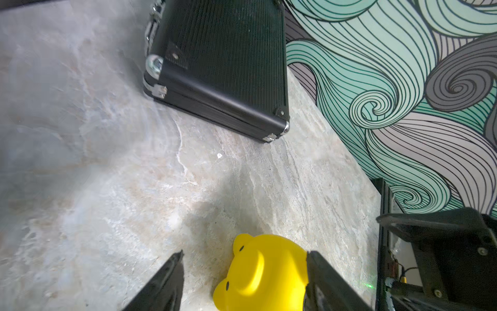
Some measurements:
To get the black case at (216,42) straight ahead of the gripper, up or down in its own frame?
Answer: up
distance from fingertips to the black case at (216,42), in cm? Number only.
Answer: 25.0
